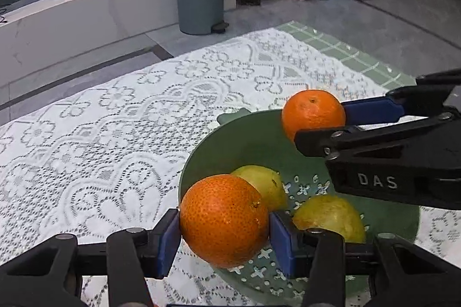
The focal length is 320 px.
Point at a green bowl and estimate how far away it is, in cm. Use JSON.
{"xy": [247, 137], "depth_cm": 31.6}
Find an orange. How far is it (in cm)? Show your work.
Location: (223, 217)
Endpoints: (198, 181), (250, 258)
Size in pixels = sqrt((250 - 198)^2 + (258 - 181)^2) = 93 px
Physical size: about 4.1 cm
Depth = focal length * physical size / size in pixels = 320 * 4.1 / 93 = 14.1 cm
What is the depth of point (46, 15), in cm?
131.9
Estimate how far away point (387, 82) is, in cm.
51.6
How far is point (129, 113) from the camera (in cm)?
45.9
